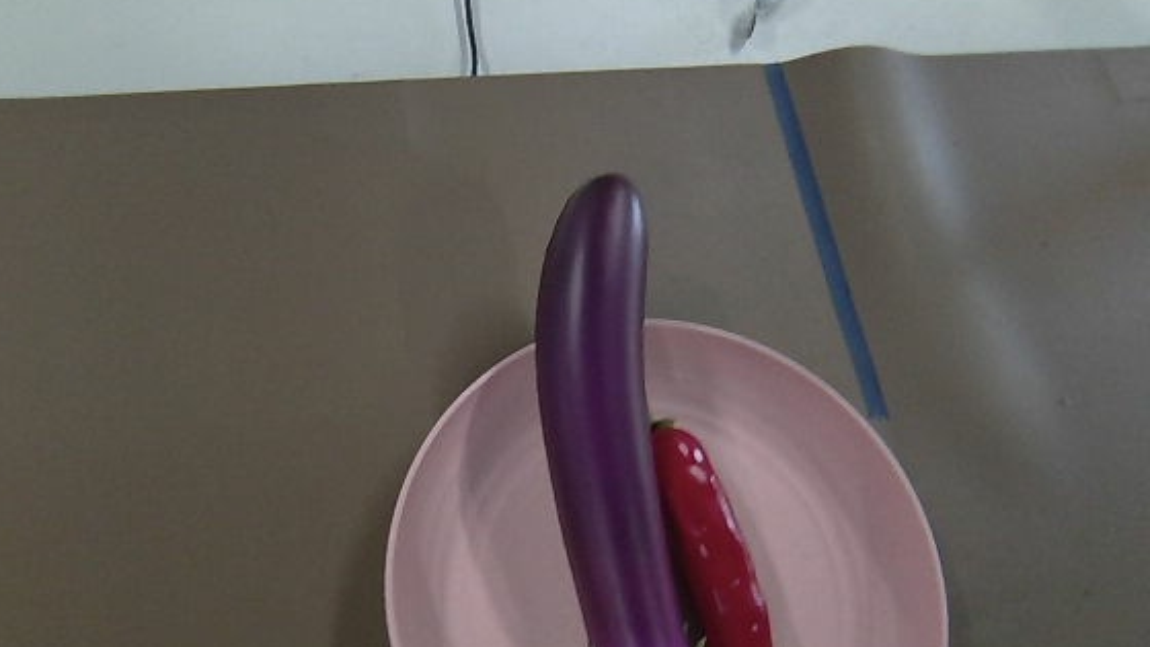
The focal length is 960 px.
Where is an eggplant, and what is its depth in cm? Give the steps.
Pixel: (596, 420)
Endpoints: (557, 511), (657, 499)
Span in the image = √((657 - 557)² + (511 - 499)²) = 101 px
Actual span ≈ 3.6 cm
Depth = focal length · actual span / span in the image = 960 · 3.6 / 101 = 34.2 cm
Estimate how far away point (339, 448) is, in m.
0.39
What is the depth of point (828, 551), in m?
0.40
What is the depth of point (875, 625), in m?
0.39
